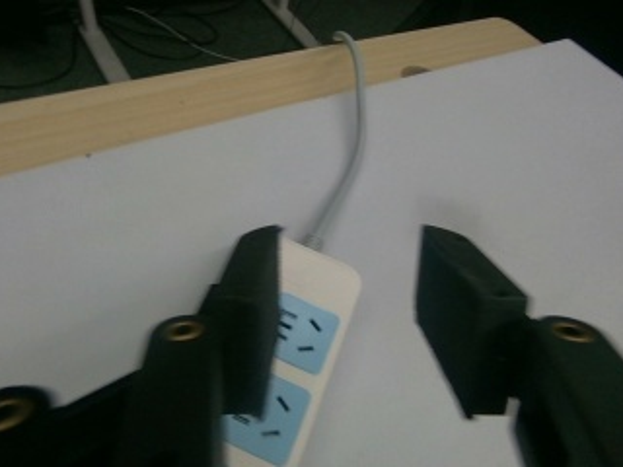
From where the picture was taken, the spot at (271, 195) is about 29.4 cm away.
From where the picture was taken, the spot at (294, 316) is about 21.4 cm away.
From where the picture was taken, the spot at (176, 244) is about 25.8 cm away.
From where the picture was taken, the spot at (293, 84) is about 40.4 cm away.
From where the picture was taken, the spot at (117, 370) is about 21.1 cm away.
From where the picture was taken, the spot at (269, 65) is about 41.5 cm away.
